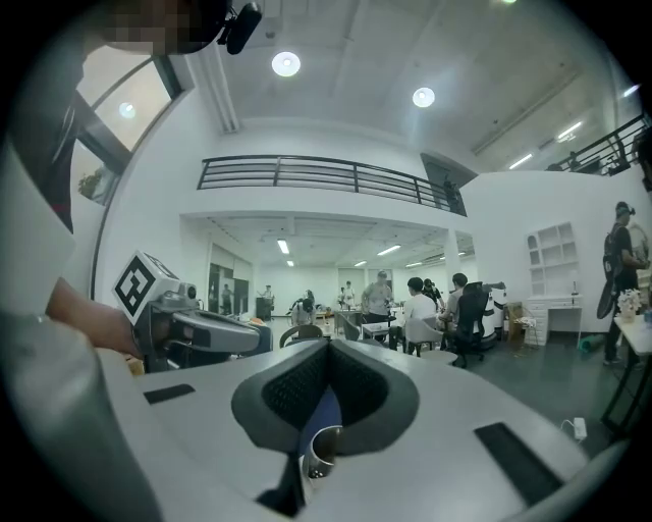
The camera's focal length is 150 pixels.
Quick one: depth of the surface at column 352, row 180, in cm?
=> roughly 305.8 centimetres
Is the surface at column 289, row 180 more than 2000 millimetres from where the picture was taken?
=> yes
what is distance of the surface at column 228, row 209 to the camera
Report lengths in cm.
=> roughly 245.6 centimetres
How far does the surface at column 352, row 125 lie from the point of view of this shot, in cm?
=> roughly 343.3 centimetres
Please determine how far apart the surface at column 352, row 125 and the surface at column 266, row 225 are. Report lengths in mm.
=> roughly 3650 millimetres
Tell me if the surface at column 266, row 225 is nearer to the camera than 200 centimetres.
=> no
